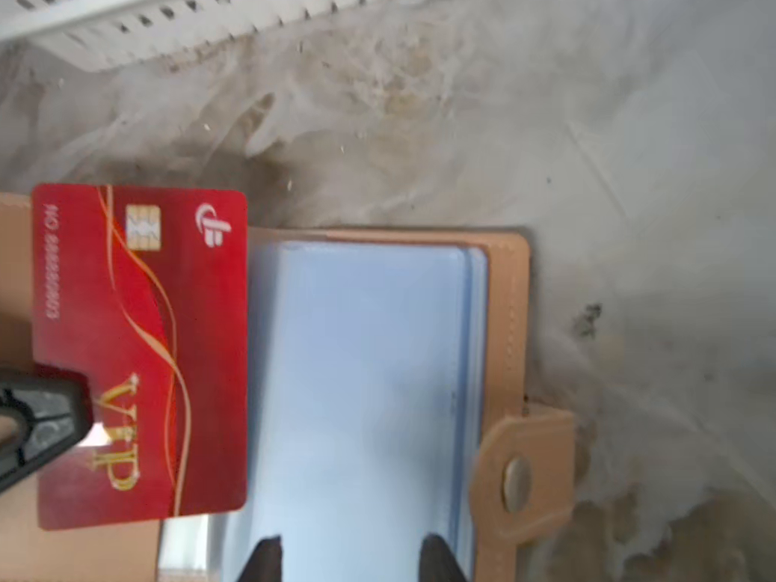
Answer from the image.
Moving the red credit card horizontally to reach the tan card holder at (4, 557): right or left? left
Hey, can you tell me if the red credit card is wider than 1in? yes
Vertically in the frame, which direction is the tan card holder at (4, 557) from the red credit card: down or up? down
